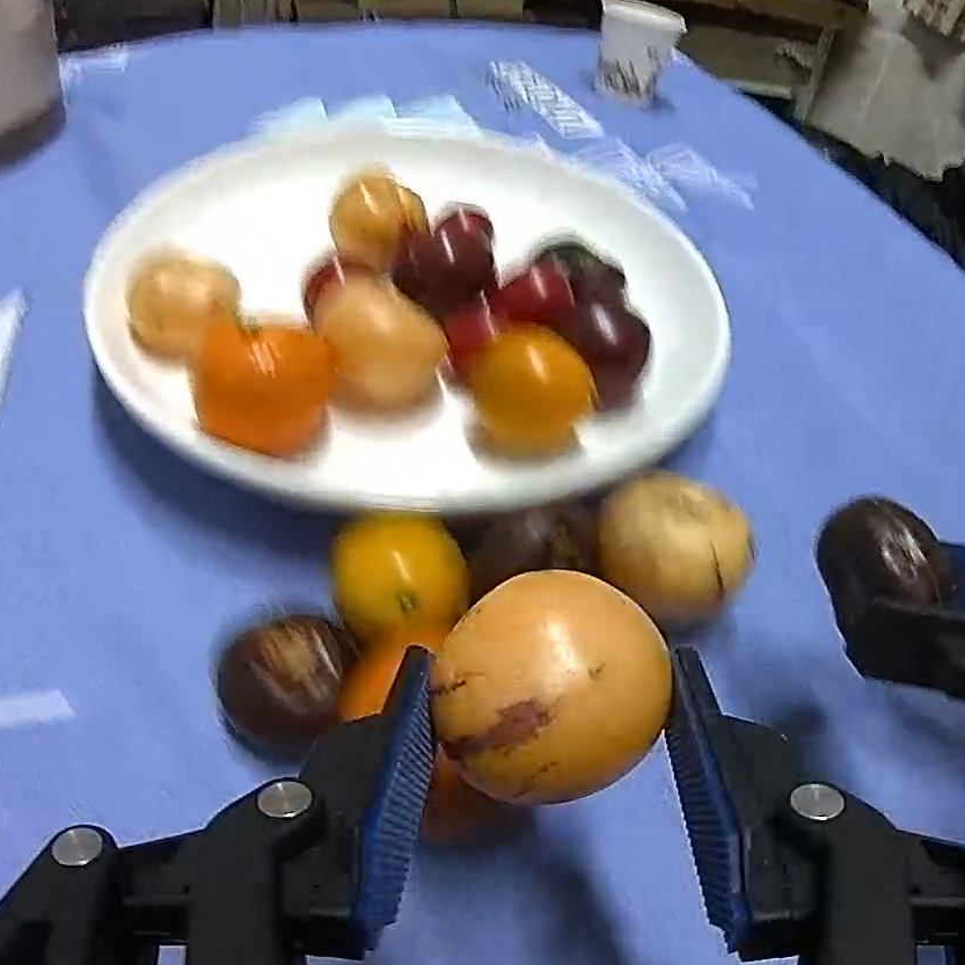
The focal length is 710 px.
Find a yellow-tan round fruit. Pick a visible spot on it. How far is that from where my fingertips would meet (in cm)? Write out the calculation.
Where the fingertips would meet: at (551, 670), depth ≈ 13.1 cm
Yellow-tan round fruit: at (552, 682), depth ≈ 10.1 cm
Forward = object depth - fingertip depth = 10.1 - 13.1 = -3.0 cm
Right of the fingertips ≈ 0.0 cm
Down from the fingertips ≈ -0.6 cm
Total distance = √(forward² + right² + down²) = √((-3.0)² + 0.0² + (-0.6)²) = 3.1 cm
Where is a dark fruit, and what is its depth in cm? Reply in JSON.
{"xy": [882, 555], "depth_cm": 14.2}
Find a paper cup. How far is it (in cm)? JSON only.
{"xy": [638, 45], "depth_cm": 50.5}
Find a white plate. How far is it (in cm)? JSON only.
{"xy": [425, 466], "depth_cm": 23.0}
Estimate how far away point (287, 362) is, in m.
0.199
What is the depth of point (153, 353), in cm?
22.8
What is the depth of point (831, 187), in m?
0.508
